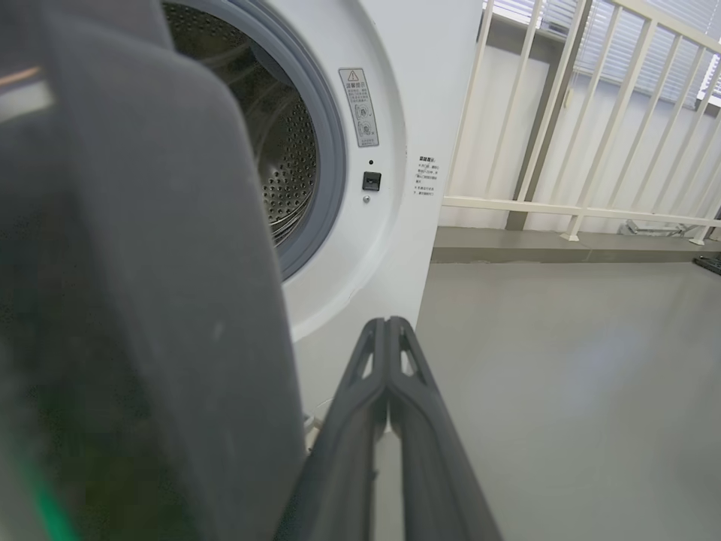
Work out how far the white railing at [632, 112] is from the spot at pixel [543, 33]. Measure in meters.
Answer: Approx. 0.538 meters.
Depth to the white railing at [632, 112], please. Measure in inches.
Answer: Approx. 51.9 inches.
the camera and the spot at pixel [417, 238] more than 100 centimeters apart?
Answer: Nope.
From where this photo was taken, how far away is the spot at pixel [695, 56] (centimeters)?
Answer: Approx. 123.9 centimeters.
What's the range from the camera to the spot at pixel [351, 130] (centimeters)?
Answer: Approx. 39.8 centimeters.
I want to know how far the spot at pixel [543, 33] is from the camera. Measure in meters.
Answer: Approx. 1.106 meters.
